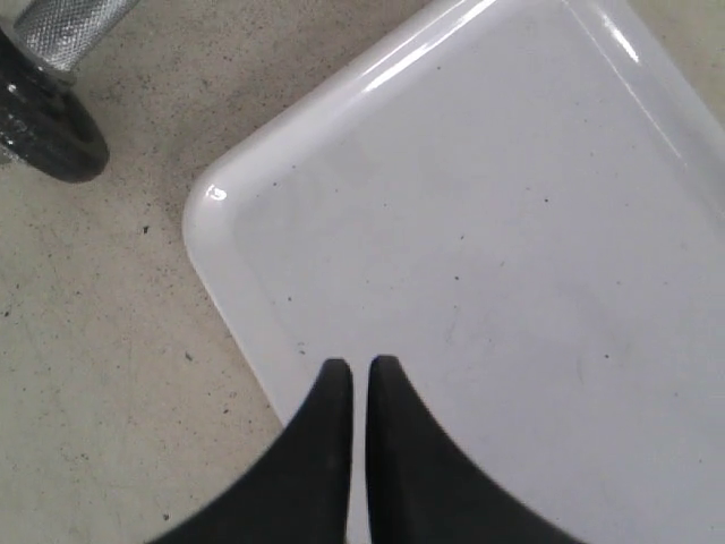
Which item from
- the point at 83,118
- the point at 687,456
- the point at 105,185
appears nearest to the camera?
the point at 687,456

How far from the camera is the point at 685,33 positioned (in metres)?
0.211

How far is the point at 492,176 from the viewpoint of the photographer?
0.222 m

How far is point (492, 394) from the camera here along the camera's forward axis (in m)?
0.219

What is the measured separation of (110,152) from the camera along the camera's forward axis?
10.25 inches

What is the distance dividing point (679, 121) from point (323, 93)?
13.6 cm

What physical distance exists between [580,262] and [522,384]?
0.052 meters

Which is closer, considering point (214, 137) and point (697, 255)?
point (697, 255)

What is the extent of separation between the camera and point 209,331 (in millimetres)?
247

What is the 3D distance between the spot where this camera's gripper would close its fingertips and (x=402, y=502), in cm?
5.3

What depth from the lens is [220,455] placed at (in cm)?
24.3

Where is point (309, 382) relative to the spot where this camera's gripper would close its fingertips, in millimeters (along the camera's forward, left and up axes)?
(115, 21, -25)

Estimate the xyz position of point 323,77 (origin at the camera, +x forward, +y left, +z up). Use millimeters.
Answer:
(240, 16, 73)

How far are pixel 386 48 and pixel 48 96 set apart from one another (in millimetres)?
129

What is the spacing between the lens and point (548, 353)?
8.47 inches

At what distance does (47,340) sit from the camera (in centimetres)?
26.4

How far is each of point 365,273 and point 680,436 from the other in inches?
5.15

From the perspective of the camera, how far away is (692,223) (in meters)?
0.206

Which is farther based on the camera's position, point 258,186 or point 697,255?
point 258,186

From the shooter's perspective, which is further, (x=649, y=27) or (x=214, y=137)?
(x=214, y=137)

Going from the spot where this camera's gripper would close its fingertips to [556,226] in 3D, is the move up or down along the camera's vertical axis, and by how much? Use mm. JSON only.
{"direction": "up", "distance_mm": 40}

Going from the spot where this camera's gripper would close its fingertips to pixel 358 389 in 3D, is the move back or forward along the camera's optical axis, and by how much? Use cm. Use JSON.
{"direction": "back", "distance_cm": 2.0}

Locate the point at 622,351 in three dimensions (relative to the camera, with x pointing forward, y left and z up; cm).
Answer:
(21.0, -9.7, -3.9)

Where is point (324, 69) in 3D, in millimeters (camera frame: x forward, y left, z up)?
(240, 16, 76)

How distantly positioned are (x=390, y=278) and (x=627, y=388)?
97 millimetres

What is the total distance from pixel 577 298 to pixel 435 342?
0.186 ft

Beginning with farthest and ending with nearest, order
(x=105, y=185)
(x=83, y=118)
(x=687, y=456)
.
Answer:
(x=105, y=185) > (x=83, y=118) > (x=687, y=456)
